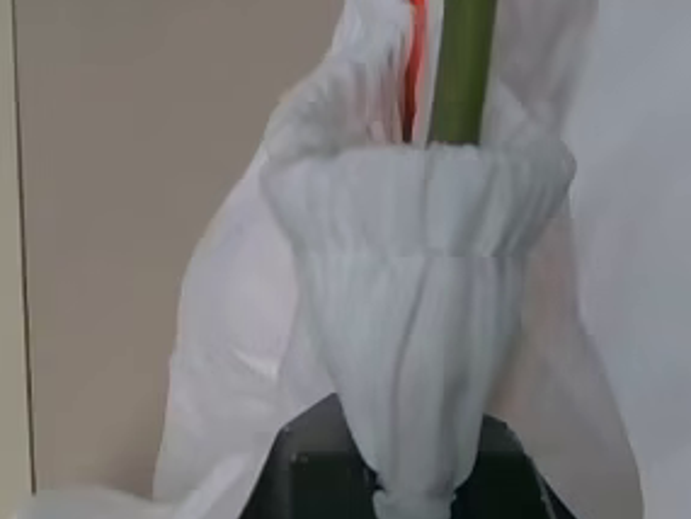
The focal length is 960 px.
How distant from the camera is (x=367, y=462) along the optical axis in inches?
2.71

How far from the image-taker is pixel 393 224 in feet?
0.226

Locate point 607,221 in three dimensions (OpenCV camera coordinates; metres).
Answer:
(0.067, -0.009, 0.254)

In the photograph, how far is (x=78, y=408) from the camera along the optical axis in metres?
0.295

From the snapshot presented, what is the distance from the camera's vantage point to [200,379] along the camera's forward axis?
26.9 centimetres

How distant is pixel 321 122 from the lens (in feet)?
0.282

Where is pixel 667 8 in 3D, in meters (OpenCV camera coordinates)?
(0.087, -0.068, 0.274)

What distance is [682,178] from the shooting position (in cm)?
25.3

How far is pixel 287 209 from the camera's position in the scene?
0.243 ft

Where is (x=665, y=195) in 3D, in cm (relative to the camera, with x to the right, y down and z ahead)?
(8.2, -1.6, 25.2)

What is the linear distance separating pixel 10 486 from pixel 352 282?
9.91 inches

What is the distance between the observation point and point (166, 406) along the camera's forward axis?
0.282 metres

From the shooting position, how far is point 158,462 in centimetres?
27.1

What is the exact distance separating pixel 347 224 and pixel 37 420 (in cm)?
25.6
